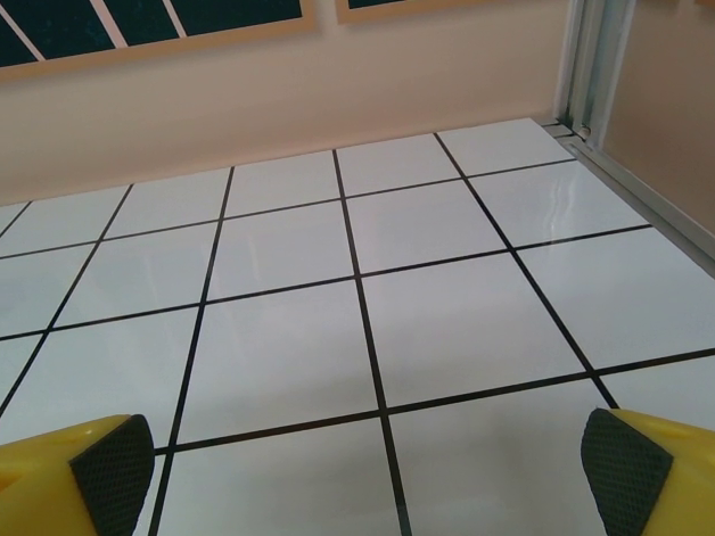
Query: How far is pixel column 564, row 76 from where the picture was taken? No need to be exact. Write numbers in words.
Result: forty-five centimetres
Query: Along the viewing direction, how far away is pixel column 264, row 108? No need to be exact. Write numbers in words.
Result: forty-four centimetres
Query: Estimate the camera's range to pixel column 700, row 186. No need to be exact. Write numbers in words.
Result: thirty-two centimetres
